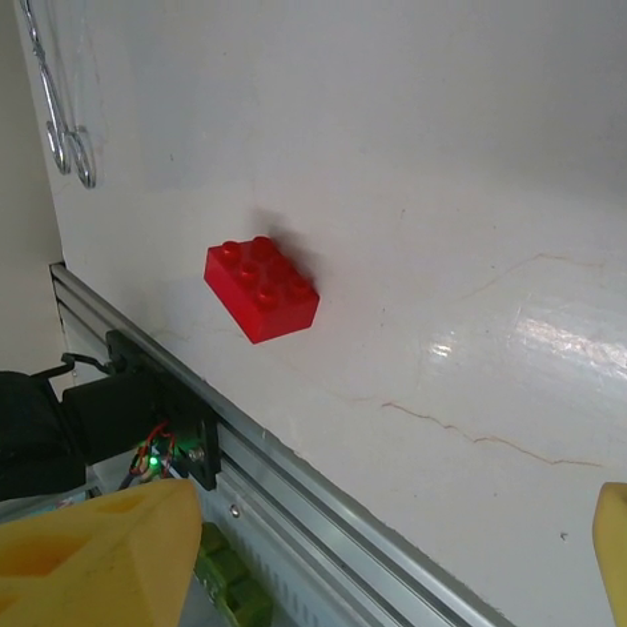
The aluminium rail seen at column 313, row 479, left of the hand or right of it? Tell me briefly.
From what I can see, left.
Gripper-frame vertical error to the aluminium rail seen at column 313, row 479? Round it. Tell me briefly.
You'd move 14 cm down.
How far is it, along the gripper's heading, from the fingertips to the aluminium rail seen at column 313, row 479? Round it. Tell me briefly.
15 cm or so.
